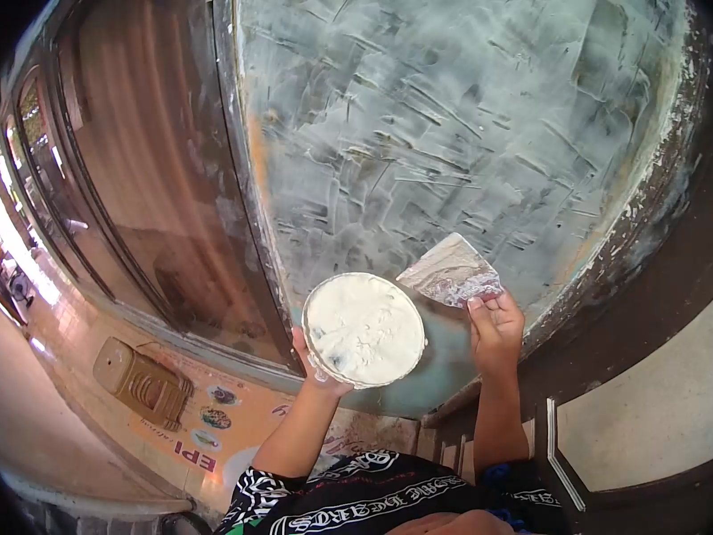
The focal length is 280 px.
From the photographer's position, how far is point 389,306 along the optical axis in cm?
36.1

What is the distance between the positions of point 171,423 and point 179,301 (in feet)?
2.508

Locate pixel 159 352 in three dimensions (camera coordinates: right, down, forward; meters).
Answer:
(-1.417, 0.593, 1.518)

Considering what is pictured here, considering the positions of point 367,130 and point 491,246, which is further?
point 491,246

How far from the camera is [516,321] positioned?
294 millimetres

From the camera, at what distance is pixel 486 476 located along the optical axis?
29.7cm

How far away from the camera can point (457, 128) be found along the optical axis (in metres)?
0.278

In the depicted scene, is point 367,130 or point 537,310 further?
point 537,310

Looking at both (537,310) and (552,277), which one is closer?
(552,277)

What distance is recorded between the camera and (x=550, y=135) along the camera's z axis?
0.243 meters

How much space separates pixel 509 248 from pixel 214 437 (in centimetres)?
173.6

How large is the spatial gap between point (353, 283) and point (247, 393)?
153.6cm

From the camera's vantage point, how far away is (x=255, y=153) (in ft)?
1.193

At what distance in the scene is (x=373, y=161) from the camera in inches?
13.35

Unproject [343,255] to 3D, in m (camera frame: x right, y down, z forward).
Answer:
(-0.024, -0.021, 0.490)

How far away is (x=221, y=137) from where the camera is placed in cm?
35.7

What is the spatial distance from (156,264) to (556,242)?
67.30 inches

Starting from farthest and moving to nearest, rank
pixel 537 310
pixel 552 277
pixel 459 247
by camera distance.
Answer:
pixel 537 310, pixel 552 277, pixel 459 247

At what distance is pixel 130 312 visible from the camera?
1.264 metres

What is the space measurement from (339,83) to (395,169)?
0.135 m

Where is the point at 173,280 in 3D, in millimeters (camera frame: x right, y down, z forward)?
(-1057, 68, 1320)

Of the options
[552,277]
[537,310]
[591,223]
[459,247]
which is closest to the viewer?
[459,247]

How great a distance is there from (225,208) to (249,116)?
8.22 inches
